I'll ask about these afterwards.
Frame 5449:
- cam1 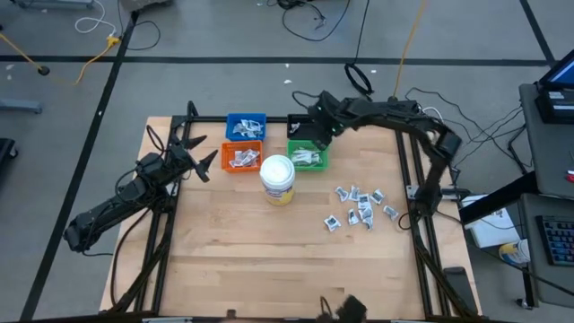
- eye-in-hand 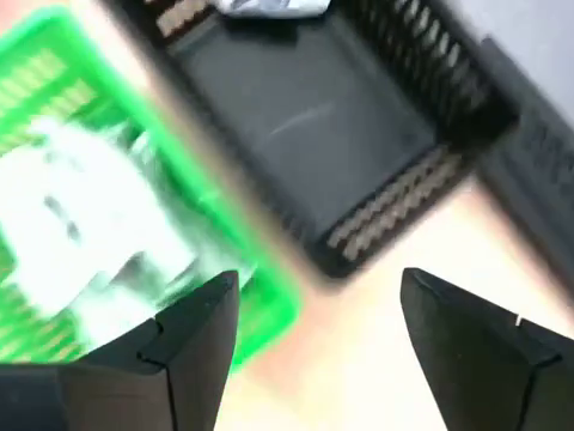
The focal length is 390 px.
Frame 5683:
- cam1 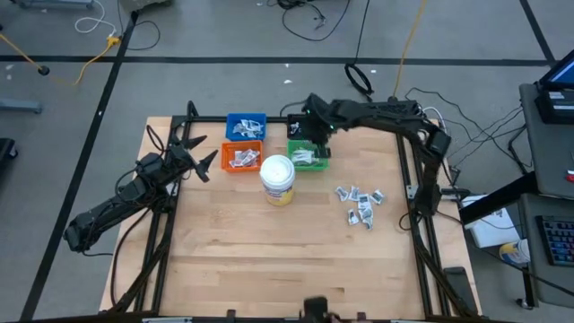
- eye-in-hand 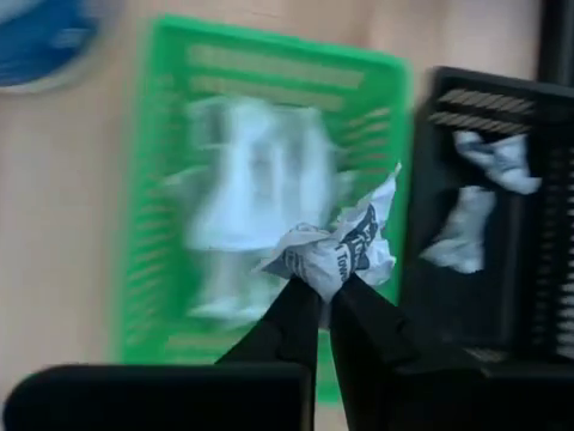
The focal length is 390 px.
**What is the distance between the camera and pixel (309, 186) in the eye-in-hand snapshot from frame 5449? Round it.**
around 20 cm

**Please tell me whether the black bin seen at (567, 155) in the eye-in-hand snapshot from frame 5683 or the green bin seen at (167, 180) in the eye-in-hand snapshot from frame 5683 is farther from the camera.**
the black bin

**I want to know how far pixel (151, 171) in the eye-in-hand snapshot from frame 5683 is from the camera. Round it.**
around 17 cm

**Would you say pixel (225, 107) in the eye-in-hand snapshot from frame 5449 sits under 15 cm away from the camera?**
no

